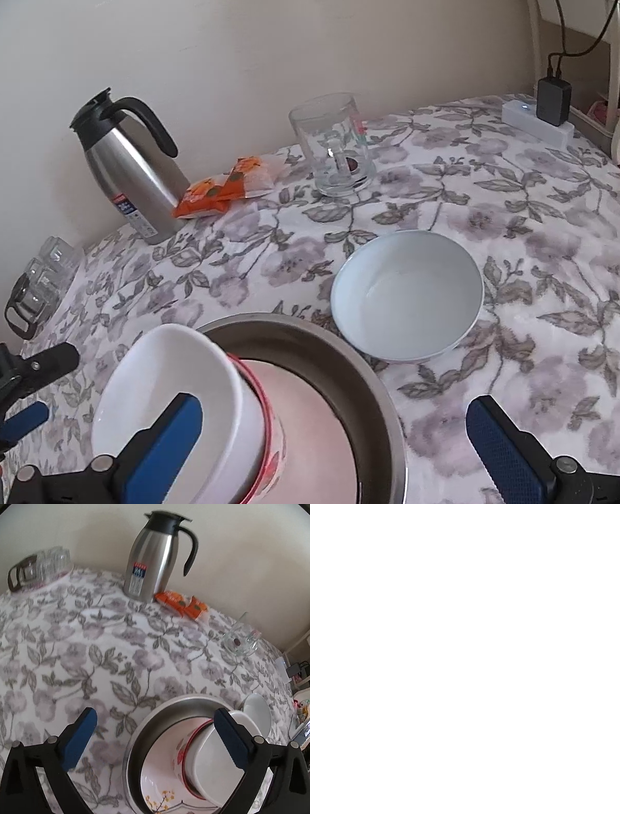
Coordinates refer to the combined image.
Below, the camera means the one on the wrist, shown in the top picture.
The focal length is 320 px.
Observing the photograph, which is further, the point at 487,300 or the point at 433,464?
the point at 487,300

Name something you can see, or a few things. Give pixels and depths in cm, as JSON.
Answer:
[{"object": "patterned plate", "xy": [310, 455], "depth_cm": 16.9}, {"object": "flower-printed tablecloth", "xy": [558, 352], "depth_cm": 18.7}, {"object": "red-rimmed floral bowl", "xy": [271, 455], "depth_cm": 14.1}, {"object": "white bowl", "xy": [181, 378], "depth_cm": 15.7}]

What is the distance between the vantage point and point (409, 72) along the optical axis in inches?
19.47

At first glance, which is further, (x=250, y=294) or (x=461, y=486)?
(x=250, y=294)

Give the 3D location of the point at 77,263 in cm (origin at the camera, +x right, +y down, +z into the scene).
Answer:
(-55.5, 0.3, 61.0)

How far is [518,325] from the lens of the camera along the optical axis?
0.215 meters

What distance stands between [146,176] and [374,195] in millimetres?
344

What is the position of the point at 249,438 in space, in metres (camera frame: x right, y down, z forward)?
(-0.029, 0.084, 0.126)

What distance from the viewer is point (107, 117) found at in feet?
1.249

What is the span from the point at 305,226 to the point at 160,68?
0.410m

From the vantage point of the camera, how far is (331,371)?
0.202m

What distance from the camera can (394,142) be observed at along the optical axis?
452 mm

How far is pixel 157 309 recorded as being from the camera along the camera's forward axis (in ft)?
1.294

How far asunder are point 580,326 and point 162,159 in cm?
58.1

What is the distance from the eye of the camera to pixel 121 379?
0.160 metres

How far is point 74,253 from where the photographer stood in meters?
0.613

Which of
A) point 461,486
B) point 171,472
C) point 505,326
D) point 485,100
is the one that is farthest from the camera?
point 485,100

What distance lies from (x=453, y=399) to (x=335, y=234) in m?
0.219
